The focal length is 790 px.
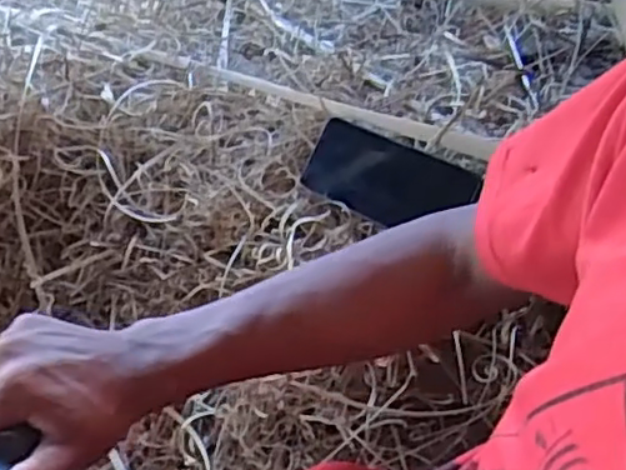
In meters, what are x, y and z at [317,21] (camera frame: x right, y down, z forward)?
(0.007, -0.288, 1.071)

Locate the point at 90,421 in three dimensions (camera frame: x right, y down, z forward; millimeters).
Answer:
(-121, 102, 427)

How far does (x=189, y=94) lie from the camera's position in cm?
86.2

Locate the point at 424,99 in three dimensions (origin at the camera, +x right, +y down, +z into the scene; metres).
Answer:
(0.121, -0.148, 0.865)

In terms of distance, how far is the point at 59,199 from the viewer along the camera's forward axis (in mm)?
847

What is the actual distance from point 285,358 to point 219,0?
0.76 metres

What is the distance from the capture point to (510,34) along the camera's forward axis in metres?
1.09

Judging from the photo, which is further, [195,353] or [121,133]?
[121,133]

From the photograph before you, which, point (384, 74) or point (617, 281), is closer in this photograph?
point (617, 281)

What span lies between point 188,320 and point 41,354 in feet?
0.30

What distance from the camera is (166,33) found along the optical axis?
3.189 ft

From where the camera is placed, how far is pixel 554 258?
16.08 inches

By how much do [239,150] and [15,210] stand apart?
0.24m

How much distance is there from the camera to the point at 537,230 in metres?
0.41

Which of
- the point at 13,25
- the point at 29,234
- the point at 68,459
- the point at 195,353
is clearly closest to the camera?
the point at 68,459

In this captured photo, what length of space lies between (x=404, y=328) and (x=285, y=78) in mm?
463

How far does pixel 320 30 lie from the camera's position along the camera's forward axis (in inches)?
41.40

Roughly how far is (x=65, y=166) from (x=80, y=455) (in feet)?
1.59

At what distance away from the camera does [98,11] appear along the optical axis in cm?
103.5

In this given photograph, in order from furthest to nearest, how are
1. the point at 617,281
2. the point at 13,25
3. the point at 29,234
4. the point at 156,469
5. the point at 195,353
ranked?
the point at 13,25 → the point at 29,234 → the point at 156,469 → the point at 195,353 → the point at 617,281

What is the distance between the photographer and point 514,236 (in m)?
0.43

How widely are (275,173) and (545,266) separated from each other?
428 mm
